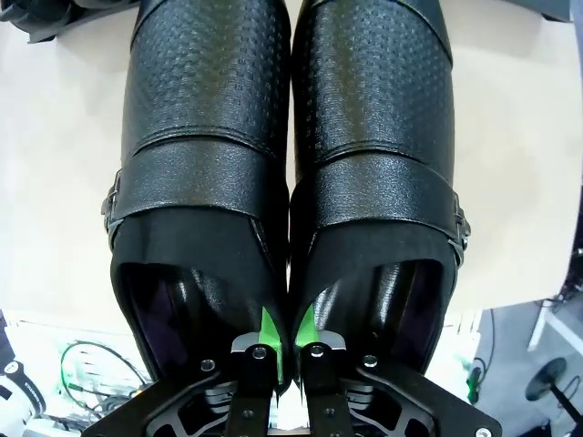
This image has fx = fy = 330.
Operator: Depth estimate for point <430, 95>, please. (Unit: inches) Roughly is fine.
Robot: 5 inches
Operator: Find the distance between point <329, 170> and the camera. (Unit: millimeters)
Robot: 112 millimeters
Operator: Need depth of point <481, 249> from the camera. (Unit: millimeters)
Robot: 370 millimeters
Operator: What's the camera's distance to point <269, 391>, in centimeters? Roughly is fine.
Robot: 9 centimeters
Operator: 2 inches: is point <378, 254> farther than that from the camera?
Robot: Yes
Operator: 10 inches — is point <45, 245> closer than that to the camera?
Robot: No
